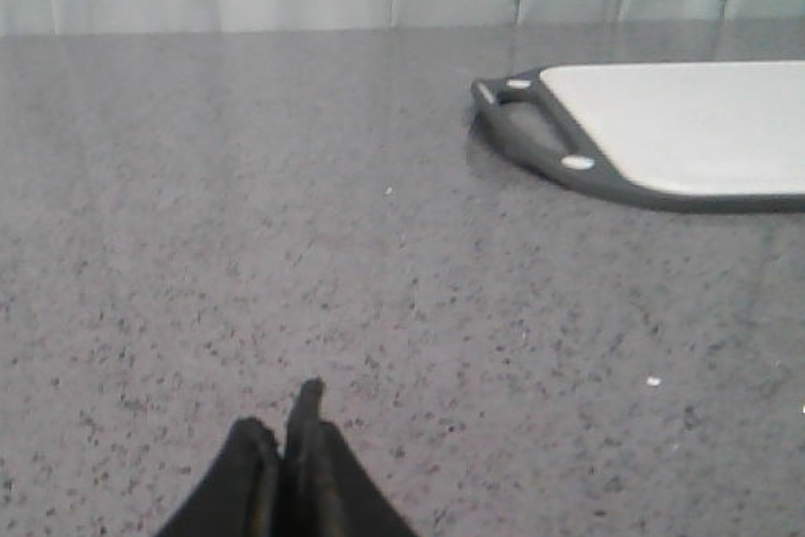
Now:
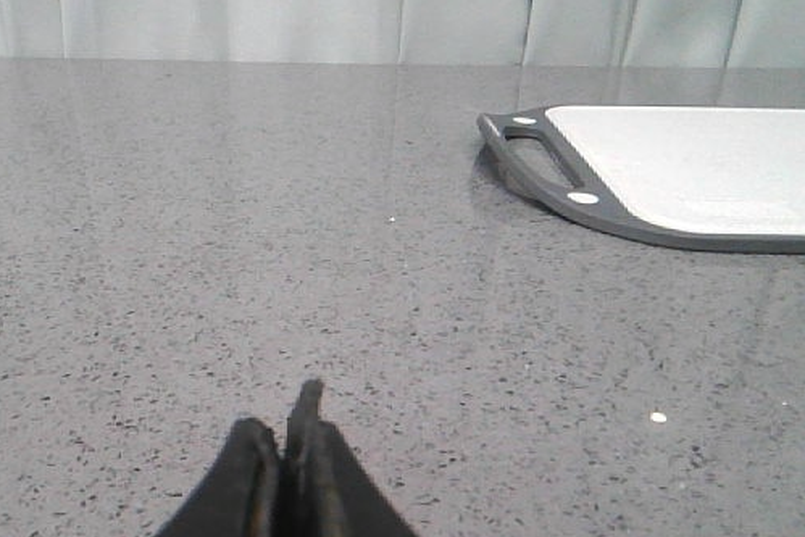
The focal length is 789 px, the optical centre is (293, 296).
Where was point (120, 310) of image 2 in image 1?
[123, 292]
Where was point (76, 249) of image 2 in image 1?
[78, 232]
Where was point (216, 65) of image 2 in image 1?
[209, 36]
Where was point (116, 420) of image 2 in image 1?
[125, 400]
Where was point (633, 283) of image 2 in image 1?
[628, 246]
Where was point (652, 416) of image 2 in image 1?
[647, 380]
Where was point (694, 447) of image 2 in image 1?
[688, 408]
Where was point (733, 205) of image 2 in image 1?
[727, 164]
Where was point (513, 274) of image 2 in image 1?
[510, 242]
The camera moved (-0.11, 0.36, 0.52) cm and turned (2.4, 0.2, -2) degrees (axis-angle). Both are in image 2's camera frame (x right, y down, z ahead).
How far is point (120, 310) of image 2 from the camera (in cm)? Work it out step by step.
Same point in image 1: (123, 292)
Lens distortion: small
Without the rotation = (123, 292) rotated by (-2.4, -0.2, 2) degrees = (120, 319)
Parallax in y = 319 − 310 = 9 px, too small to triangulate
Depth ≈ 31.2 cm
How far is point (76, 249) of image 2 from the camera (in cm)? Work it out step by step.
Same point in image 1: (78, 232)
Lens distortion: small
Without the rotation = (78, 232) rotated by (-2.4, -0.2, 2) degrees = (77, 258)
Parallax in y = 258 − 249 = 9 px, too small to triangulate
Depth ≈ 36.3 cm
